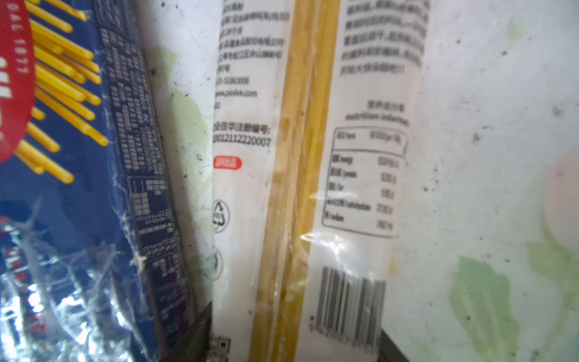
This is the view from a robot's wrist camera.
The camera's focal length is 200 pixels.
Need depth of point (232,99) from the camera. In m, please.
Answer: Estimated at 0.071 m.
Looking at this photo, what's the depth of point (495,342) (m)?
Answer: 0.096 m.
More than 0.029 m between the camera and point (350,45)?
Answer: yes
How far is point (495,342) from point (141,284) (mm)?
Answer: approx 161 mm
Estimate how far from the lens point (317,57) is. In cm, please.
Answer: Around 6.6 cm.
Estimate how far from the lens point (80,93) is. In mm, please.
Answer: I'd estimate 78 mm.
